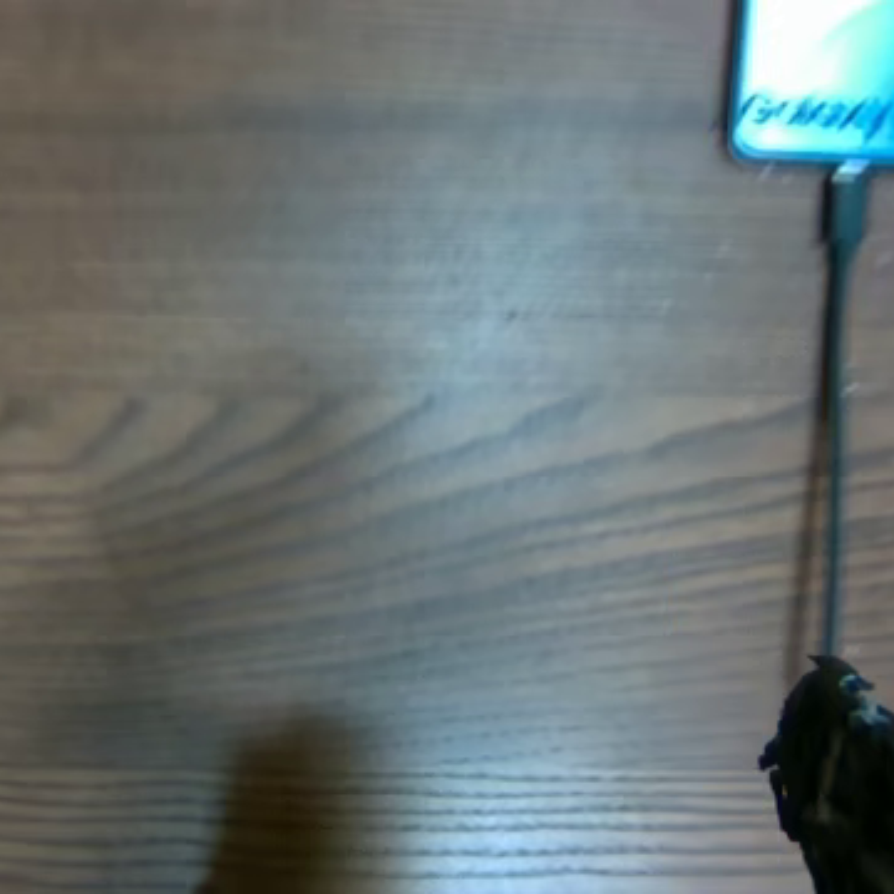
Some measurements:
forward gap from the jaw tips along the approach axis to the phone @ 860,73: 7.5 inches.
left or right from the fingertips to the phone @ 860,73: Right.
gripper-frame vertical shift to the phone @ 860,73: Up by 2.7 inches.
